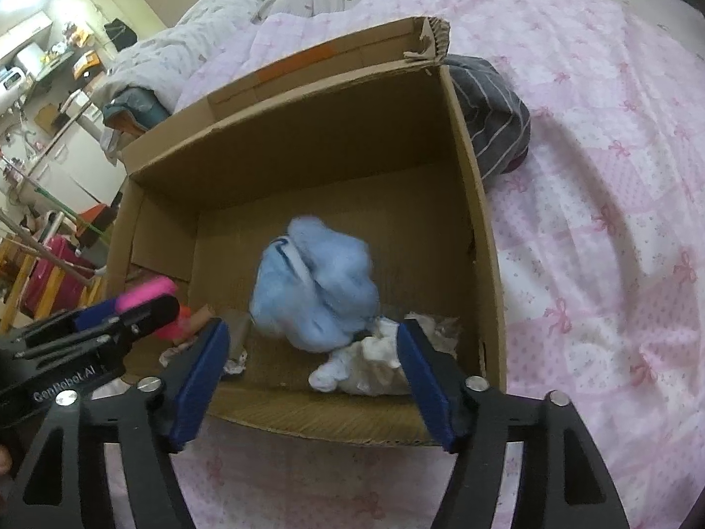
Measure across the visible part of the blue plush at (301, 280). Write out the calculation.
Physical span ≈ 8.6 cm
Opposite edges: (259, 262), (378, 313)
Apparent span = √((378 − 259)² + (313 − 262)²) = 129 px
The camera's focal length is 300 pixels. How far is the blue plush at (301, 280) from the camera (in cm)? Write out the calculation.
Depth = focal length × physical span / apparent span = 300 × 8.6 / 129 = 20.0 cm
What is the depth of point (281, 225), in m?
0.28
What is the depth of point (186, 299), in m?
0.30
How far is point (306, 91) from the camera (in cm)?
16.9
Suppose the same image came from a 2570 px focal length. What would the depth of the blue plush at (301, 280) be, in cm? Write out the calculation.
Depth = focal length × physical span / apparent span = 2570 × 8.6 / 129 = 171.3 cm
